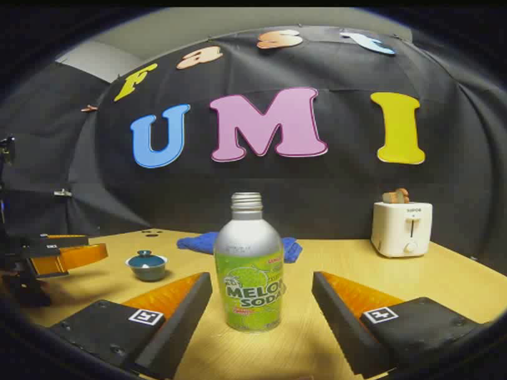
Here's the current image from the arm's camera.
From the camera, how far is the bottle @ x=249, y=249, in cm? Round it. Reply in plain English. In camera coordinates, the bottle @ x=249, y=249 has a depth of 15 centimetres.
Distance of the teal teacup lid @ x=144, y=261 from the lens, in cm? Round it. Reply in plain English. The teal teacup lid @ x=144, y=261 has a depth from the camera of 30 centimetres.
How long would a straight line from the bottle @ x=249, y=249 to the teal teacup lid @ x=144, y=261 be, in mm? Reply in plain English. Going straight from the bottle @ x=249, y=249 to the teal teacup lid @ x=144, y=261 covers 264 millimetres.
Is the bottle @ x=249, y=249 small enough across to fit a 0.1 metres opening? Yes.
